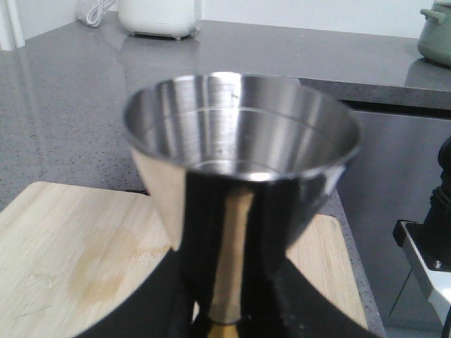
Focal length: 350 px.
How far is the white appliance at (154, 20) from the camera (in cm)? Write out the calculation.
Physical size ≈ 22.5 cm
Opposite edges: (118, 20), (200, 20)
Apparent size = 200 - 118 = 82 px
Distance = focal length × physical size / apparent size = 350 × 22.5 / 82 = 96.0 cm
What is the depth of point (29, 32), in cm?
84.1
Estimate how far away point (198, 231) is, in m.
0.064
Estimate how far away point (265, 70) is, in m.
0.769
